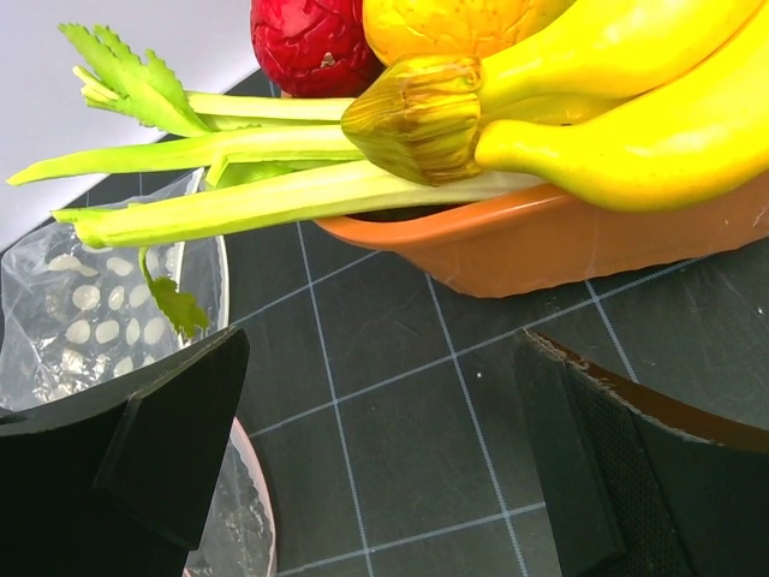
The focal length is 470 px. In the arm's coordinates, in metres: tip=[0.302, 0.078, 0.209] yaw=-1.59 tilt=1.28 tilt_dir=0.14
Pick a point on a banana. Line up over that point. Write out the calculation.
Banana: at (677, 147)
Where the gripper would land: (521, 411)
Gap right in the picture ≈ 0.090 m
Gap up in the picture ≈ 0.039 m
Picture right, in the arm's axes = (cos(yaw), sin(yaw)) = (cos(-1.59), sin(-1.59)) = (-0.019, -1.000)
Picture up, in the arm's axes = (-sin(yaw), cos(yaw)) = (1.000, -0.019)
Move = gap right × picture right + gap up × picture up = 0.090 × (-0.019, -1.000) + 0.039 × (1.000, -0.019) = (0.037, -0.091) m
Goal = tip + move = (0.302, 0.078) + (0.037, -0.091) = (0.339, -0.013) m
Length of the move = √(0.037² + (-0.091)²) = 0.098 m
Lined up to begin with (within 0.02 m)? 0.098 ≥ 0.02, so no
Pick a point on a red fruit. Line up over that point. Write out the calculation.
Red fruit: at (310, 48)
Where the gripper would land: (521, 411)
Gap right in the picture ≈ -0.031 m
Gap up in the picture ≈ 0.133 m
Picture right, in the arm's axes = (cos(yaw), sin(yaw)) = (cos(-1.59), sin(-1.59)) = (-0.019, -1.000)
Picture up, in the arm's axes = (-sin(yaw), cos(yaw)) = (1.000, -0.019)
Move = gap right × picture right + gap up × picture up = -0.031 × (-0.019, -1.000) + 0.133 × (1.000, -0.019) = (0.134, 0.028) m
Goal = tip + move = (0.302, 0.078) + (0.134, 0.028) = (0.436, 0.106) m
Length of the move = √(0.134² + 0.028²) = 0.137 m
Lined up to begin with (within 0.02 m)? 0.137 ≥ 0.02, so no
